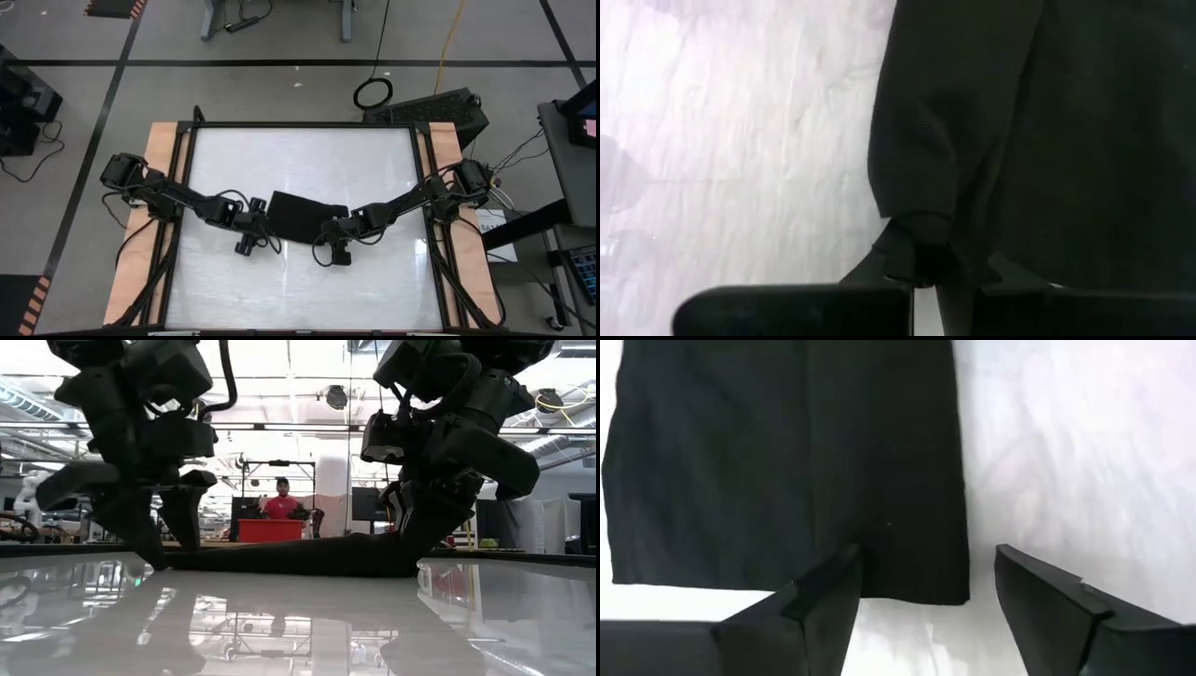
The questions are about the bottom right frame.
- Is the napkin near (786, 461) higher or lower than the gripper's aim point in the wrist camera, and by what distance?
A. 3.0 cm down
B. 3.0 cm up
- B
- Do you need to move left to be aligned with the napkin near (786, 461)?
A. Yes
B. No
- A
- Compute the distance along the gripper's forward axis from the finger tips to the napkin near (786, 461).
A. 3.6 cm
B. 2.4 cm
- A
